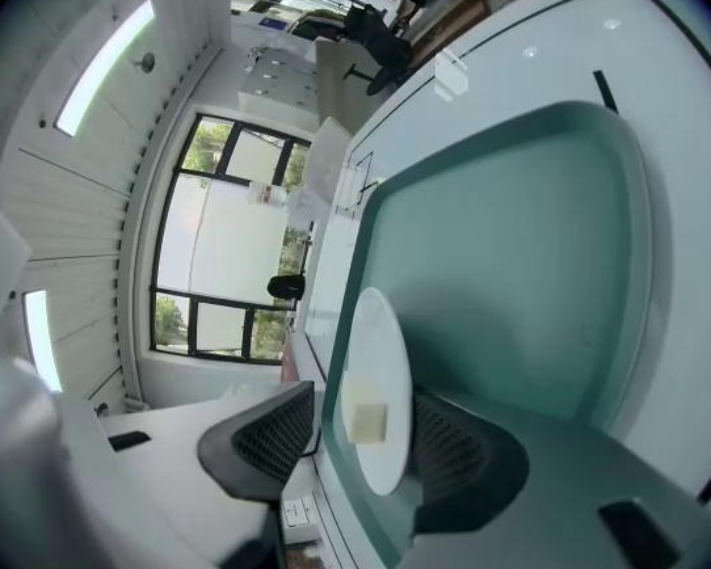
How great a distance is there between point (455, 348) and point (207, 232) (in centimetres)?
319.9

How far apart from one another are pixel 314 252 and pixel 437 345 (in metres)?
2.678

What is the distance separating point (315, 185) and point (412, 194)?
79.6 centimetres

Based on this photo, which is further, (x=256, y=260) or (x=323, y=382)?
(x=256, y=260)

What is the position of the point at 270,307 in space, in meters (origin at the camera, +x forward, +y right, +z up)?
(2.871, -1.282, -0.341)

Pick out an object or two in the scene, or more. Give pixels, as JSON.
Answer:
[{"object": "plate", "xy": [383, 344]}, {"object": "food", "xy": [366, 422]}]

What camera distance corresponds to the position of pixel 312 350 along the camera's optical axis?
0.405m

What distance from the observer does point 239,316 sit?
2716 millimetres

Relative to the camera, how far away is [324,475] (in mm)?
254

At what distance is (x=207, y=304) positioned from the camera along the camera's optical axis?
250.8cm

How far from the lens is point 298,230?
2903 millimetres

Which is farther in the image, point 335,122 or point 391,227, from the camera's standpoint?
point 335,122

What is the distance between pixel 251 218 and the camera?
102.32 inches

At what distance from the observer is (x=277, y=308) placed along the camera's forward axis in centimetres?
291.9

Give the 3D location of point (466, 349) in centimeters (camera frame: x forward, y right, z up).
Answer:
(10.7, 6.7, -3.9)

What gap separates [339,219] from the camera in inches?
15.57

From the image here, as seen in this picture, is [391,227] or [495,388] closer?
[495,388]

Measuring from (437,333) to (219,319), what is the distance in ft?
10.697
